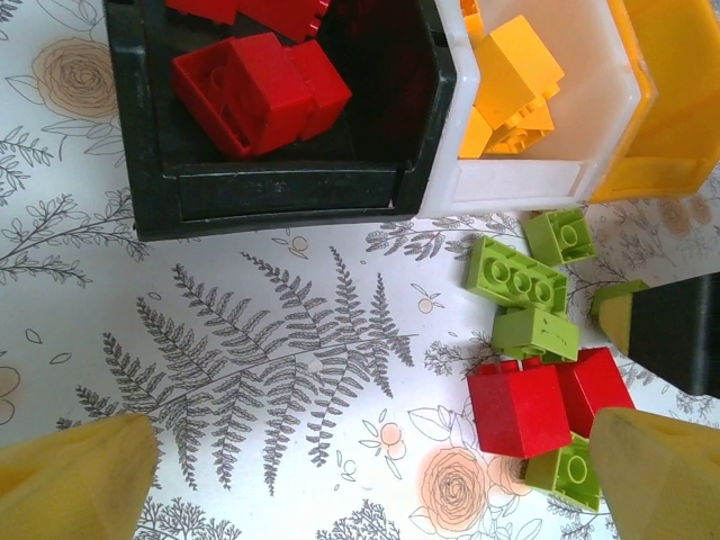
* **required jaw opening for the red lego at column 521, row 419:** 1.7 inches
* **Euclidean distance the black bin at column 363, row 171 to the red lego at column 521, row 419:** 5.2 inches
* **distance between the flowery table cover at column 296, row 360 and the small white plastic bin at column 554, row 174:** 6.6 inches
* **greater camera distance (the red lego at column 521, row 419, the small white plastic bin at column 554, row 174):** the small white plastic bin
